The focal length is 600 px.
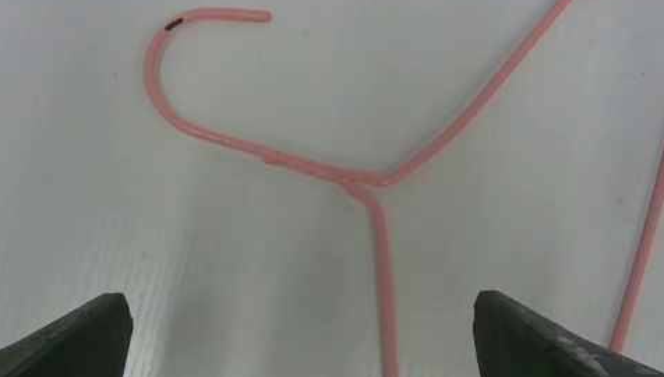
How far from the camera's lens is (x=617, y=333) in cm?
24.4

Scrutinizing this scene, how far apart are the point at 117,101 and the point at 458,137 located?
136 mm

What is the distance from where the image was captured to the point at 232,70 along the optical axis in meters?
0.243

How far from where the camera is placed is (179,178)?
0.231 m

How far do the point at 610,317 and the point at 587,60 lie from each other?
0.357 feet

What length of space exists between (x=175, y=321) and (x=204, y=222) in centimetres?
3.9

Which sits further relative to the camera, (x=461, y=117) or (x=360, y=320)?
(x=461, y=117)

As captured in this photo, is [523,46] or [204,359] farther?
[523,46]

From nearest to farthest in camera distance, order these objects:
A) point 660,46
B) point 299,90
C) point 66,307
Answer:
point 66,307
point 299,90
point 660,46

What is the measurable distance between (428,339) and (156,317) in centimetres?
10.4

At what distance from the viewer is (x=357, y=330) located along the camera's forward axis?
0.229m

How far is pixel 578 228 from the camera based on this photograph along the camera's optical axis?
0.250m

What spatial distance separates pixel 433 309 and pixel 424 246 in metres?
0.025

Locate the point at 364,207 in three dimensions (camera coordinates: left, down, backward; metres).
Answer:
(-0.013, 0.008, -0.239)

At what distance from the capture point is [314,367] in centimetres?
22.4

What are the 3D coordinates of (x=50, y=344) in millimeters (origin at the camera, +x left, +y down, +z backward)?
(50, 27, -102)

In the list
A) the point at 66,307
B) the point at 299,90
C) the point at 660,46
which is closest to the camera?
the point at 66,307

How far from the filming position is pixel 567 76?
0.263 meters

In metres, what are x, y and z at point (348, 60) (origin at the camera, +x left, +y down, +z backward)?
(-0.006, -0.052, -0.250)

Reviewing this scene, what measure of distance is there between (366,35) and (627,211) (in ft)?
0.429

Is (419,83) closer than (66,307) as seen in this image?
No

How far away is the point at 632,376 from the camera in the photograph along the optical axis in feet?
0.302

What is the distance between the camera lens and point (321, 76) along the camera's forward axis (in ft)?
0.812
